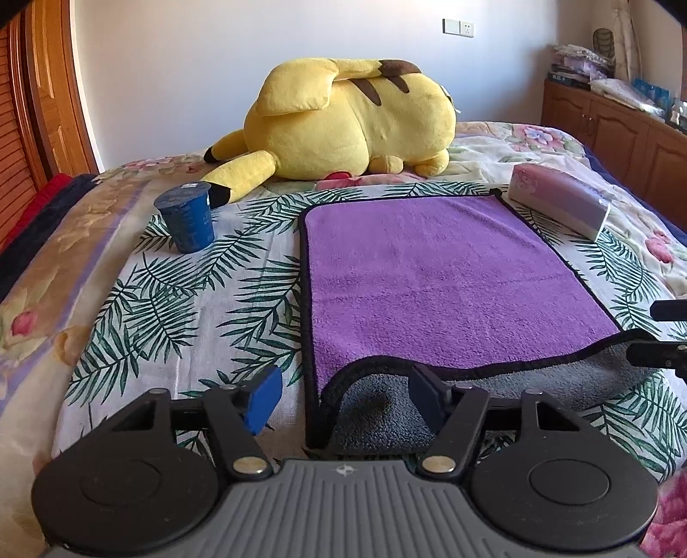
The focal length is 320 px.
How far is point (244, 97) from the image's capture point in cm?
123.2

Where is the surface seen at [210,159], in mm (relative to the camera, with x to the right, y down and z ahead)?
(-302, -306, 618)

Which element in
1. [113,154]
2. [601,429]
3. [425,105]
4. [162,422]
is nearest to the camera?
[162,422]

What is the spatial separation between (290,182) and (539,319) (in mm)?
411

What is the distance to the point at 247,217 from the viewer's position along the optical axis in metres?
0.38

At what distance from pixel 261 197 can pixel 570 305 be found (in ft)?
1.36

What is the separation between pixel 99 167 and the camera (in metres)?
1.22

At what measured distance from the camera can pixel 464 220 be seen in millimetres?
362

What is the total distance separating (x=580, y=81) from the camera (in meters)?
1.02

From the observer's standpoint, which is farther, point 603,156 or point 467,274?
point 603,156

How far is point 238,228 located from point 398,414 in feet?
0.98

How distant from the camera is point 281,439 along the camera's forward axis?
0.571 ft

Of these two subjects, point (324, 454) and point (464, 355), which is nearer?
point (324, 454)

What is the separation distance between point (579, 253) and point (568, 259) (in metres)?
0.03

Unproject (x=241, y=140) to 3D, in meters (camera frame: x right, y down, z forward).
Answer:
(-0.213, -0.317, 0.565)

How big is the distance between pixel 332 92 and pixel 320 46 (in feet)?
3.44

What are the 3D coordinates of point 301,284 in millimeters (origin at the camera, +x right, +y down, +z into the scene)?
(-40, -12, 277)

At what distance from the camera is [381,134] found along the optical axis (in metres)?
0.50

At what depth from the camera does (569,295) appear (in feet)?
0.85

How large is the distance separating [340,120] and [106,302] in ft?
1.41

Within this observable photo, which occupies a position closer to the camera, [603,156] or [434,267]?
[434,267]

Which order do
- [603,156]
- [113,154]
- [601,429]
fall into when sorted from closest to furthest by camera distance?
[601,429] → [603,156] → [113,154]

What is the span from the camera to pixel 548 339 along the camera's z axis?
0.22 m
